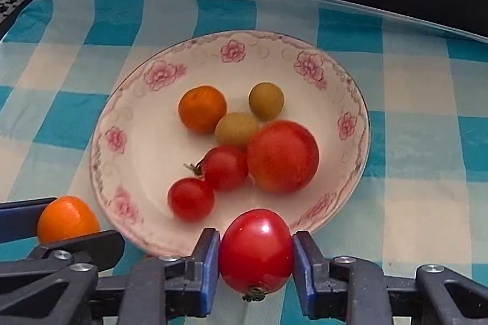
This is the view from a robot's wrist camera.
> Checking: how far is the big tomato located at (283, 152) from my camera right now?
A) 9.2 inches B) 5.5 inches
A
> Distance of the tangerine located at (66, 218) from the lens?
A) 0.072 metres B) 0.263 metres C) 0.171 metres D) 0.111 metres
C
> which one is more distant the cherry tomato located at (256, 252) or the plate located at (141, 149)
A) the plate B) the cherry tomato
A
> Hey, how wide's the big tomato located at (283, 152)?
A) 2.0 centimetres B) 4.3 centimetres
B
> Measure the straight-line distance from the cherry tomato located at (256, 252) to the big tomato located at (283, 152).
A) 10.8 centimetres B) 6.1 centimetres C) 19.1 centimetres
A
